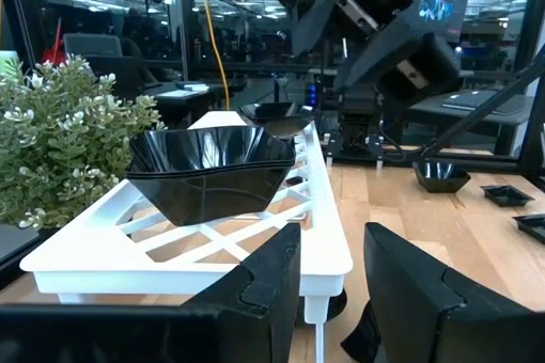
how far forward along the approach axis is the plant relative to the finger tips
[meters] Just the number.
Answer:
0.161
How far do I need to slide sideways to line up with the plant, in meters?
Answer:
left 0.213
